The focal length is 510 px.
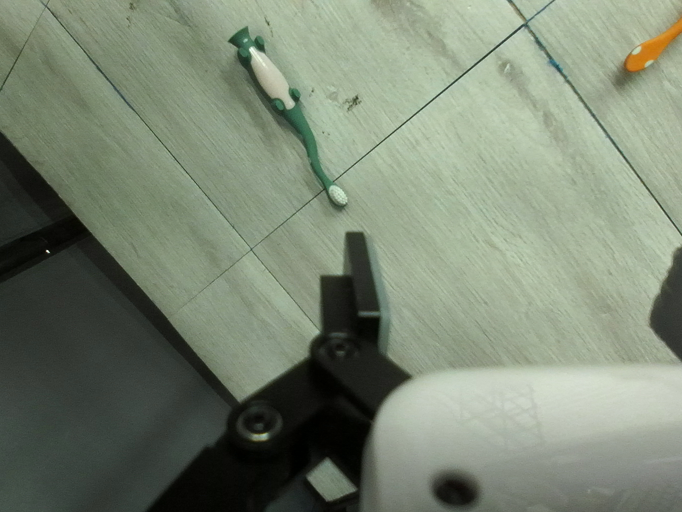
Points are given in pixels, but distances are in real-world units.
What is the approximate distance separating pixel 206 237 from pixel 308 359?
44.3cm

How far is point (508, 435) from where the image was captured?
2.88 inches

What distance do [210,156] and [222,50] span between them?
98 millimetres

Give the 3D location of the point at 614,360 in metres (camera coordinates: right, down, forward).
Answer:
(0.230, 0.088, 0.448)

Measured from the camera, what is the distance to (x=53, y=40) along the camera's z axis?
1.604 ft

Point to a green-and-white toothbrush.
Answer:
(271, 78)

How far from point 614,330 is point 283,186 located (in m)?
0.308

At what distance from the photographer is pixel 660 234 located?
398 mm

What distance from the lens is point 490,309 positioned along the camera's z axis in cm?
46.3

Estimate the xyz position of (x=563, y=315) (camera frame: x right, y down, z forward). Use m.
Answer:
(0.187, 0.050, 0.445)

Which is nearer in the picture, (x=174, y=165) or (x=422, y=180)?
(x=422, y=180)

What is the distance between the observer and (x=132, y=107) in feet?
1.612

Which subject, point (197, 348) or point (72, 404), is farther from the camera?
point (197, 348)

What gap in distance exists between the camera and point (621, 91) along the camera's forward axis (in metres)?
0.368

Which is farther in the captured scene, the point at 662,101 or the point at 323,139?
the point at 323,139

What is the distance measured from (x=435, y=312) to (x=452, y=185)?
122 mm

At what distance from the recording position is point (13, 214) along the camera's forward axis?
58.6 cm

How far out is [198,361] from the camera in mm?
605
